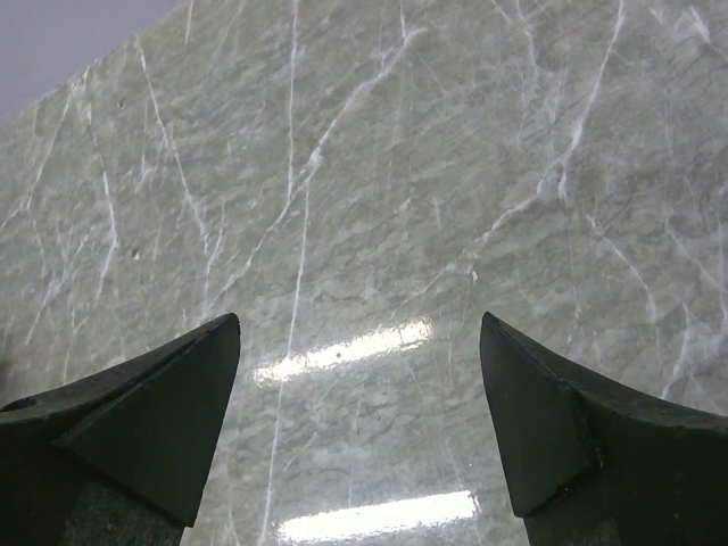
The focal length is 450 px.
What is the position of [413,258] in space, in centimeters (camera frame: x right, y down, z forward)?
(3.2, -1.0, 36.2)

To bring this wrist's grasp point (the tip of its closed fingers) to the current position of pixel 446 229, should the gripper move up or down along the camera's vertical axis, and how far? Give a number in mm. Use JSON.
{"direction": "up", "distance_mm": 51}

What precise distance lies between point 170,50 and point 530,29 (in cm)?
40.5

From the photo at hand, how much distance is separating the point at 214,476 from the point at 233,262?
7.71 inches

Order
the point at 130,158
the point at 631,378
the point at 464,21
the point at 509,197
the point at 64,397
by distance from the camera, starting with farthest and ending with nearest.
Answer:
the point at 130,158, the point at 464,21, the point at 509,197, the point at 631,378, the point at 64,397

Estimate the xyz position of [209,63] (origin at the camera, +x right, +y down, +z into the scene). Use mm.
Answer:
(-181, -230, 491)

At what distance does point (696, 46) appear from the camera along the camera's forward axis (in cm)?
30.9

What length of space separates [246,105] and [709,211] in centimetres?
41.2

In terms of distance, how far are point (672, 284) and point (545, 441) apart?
0.847 ft

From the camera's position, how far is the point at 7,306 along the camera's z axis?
0.556m

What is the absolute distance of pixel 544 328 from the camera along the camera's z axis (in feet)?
1.037

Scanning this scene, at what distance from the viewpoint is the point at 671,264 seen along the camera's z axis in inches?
11.53

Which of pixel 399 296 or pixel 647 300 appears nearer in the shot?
pixel 647 300

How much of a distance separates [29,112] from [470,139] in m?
0.618

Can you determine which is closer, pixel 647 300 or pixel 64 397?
pixel 64 397

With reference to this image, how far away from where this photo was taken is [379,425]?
0.350m

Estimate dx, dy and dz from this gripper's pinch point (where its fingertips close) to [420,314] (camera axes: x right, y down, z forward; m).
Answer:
(0.042, 0.016, 0.203)

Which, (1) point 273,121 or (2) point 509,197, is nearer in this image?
(2) point 509,197

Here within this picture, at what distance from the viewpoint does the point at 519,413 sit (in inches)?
4.24

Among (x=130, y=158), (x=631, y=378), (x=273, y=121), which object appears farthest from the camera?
(x=130, y=158)

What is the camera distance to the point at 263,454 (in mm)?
384

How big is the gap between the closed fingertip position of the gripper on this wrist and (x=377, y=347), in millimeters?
217

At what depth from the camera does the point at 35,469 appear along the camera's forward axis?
61mm

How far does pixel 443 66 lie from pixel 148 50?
1.237 feet

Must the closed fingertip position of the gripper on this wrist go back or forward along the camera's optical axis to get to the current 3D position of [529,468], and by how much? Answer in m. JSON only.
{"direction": "back", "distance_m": 0.049}

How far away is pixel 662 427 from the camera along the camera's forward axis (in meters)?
0.058

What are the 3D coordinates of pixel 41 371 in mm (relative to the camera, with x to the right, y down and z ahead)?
(-384, 117, 512)
